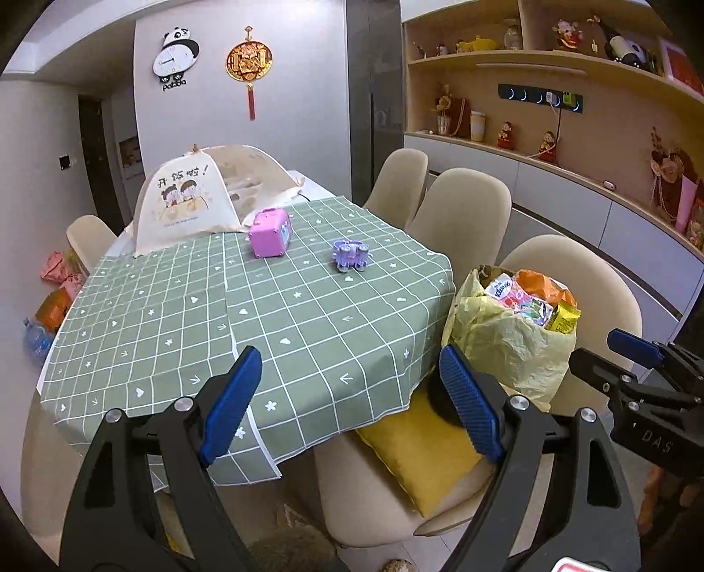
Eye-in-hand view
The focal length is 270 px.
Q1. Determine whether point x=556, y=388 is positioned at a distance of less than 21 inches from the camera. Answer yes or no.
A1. yes

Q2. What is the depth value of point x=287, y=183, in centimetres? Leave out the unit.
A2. 95.2

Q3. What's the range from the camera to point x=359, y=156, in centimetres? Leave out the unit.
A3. 207.9

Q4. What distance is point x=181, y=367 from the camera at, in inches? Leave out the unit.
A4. 12.7

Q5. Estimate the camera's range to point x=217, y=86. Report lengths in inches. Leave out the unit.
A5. 58.8

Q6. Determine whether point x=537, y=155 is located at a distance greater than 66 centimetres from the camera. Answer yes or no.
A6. yes

